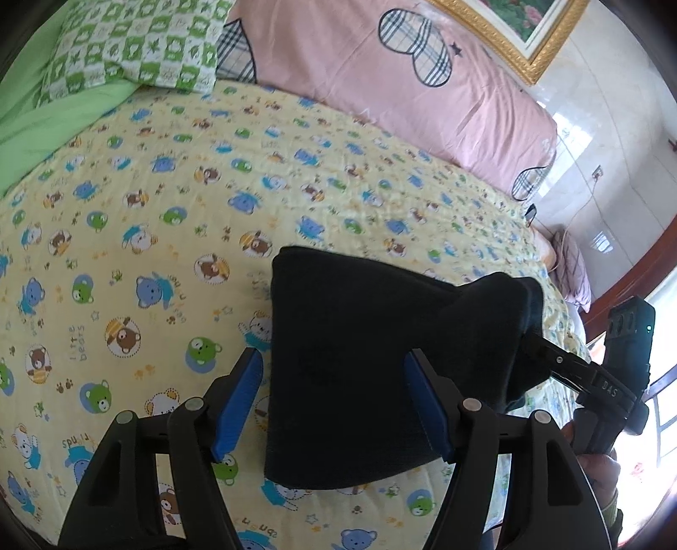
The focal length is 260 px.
pixel column 288, row 414 distance from lens = 13.8cm
range to pixel column 156, row 247 = 18.9cm
pixel column 348, row 138 vs pixel column 313, row 406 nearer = pixel column 313, row 406
